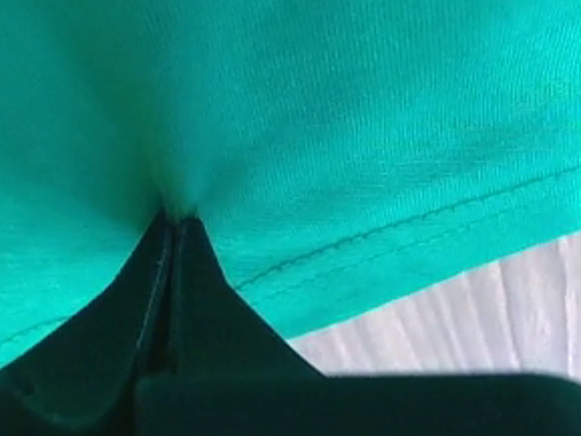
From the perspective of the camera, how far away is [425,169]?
15.1cm

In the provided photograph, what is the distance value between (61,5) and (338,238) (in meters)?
0.08

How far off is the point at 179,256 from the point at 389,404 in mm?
88

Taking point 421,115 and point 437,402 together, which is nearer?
point 437,402

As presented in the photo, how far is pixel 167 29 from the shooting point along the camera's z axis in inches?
4.35

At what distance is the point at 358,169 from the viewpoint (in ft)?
0.48

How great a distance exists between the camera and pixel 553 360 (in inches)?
9.31

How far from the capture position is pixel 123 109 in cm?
12.1

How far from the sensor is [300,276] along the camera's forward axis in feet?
0.56

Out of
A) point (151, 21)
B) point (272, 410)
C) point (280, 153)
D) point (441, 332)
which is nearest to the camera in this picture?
point (272, 410)

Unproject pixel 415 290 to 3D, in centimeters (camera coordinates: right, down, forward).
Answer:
(2.7, 1.6, 18.4)

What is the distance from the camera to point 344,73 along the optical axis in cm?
12.6

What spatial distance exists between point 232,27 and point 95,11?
0.066ft

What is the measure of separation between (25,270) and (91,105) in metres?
0.05

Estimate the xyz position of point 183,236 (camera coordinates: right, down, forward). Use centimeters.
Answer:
(-1.8, 0.3, 13.2)

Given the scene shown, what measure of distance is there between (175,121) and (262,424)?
0.10 meters

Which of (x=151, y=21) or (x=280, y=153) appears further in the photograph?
(x=280, y=153)

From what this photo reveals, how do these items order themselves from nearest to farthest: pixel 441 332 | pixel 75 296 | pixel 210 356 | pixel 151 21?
pixel 210 356 → pixel 151 21 → pixel 75 296 → pixel 441 332

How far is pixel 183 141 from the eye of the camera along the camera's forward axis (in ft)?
0.43

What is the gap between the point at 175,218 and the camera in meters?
0.14

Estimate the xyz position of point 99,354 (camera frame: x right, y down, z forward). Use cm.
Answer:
(-2.0, 1.4, 8.4)

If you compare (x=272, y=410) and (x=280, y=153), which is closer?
(x=272, y=410)

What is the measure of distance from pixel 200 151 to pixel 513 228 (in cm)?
7.5
